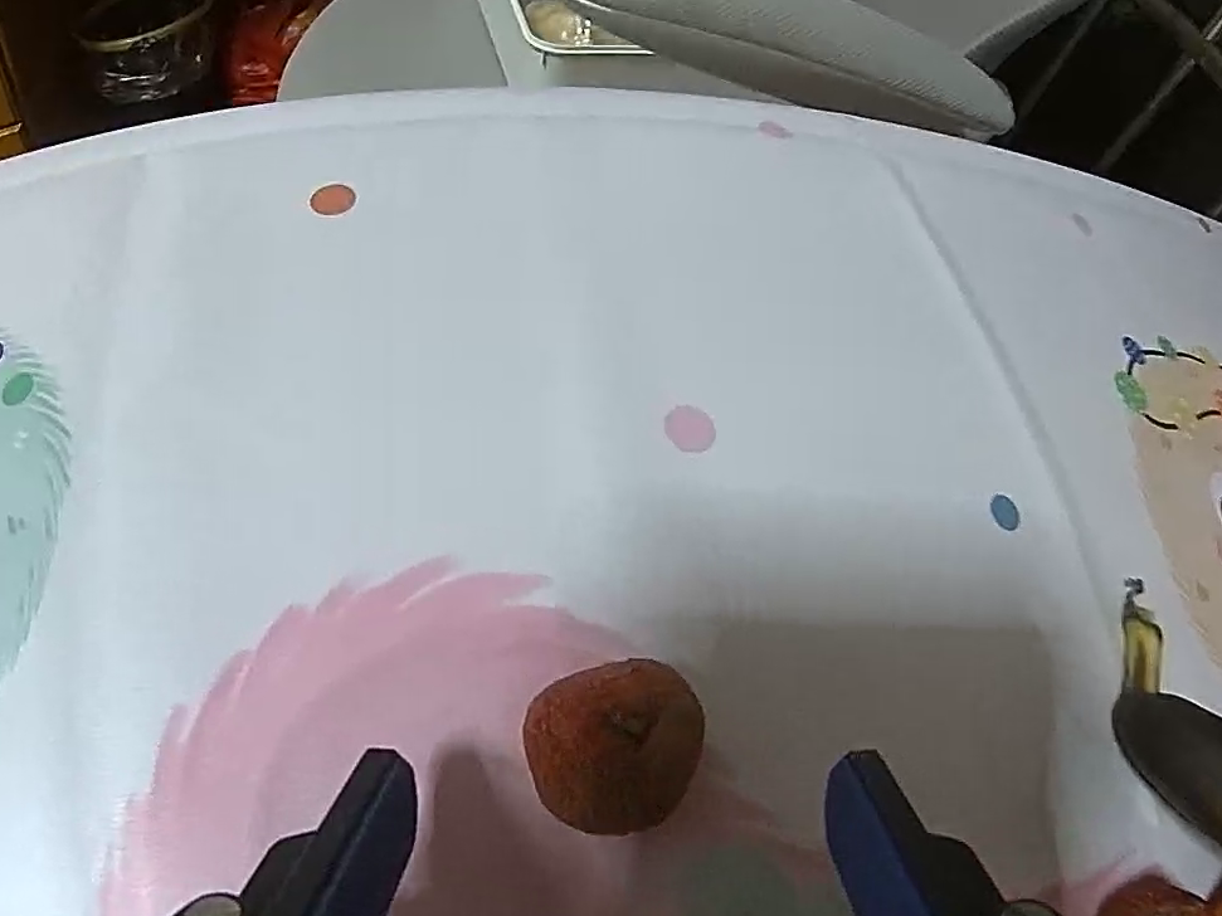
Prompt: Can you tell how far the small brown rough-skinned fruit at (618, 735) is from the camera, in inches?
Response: Roughly 4.8 in from the viewpoint.

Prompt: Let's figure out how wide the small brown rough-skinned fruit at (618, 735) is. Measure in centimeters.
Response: Close to 3.0 cm.

